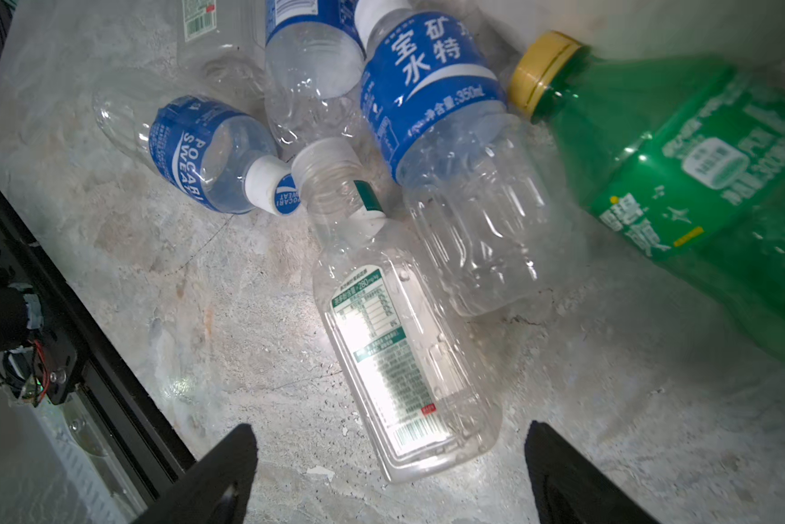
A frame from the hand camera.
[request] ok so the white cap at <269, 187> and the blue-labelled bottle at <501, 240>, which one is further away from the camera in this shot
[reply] white cap
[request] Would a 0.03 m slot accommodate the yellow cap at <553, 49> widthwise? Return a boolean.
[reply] true
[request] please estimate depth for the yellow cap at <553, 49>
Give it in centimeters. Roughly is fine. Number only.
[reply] 13
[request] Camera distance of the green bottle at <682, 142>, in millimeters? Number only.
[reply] 98
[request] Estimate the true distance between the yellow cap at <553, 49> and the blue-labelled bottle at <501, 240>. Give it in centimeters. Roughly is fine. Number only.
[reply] 8
